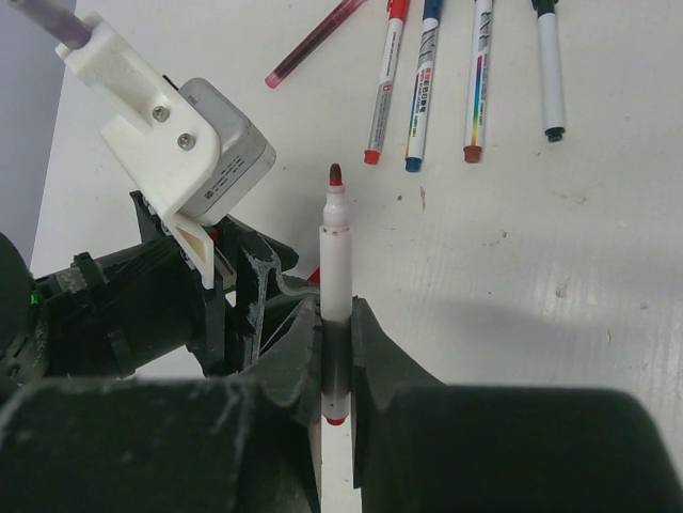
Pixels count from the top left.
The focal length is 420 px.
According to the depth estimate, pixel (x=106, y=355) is 18 cm from the camera.
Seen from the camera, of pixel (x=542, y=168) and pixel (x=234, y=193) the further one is pixel (x=542, y=168).
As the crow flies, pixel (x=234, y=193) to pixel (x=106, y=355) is 10 cm.
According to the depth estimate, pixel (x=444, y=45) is 27 cm from the camera.
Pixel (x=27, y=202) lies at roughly 66 cm from the camera.
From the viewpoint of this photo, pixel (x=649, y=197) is 20 cm away.
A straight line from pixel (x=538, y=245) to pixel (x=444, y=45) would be 14 cm long.
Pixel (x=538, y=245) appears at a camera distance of 22 cm.
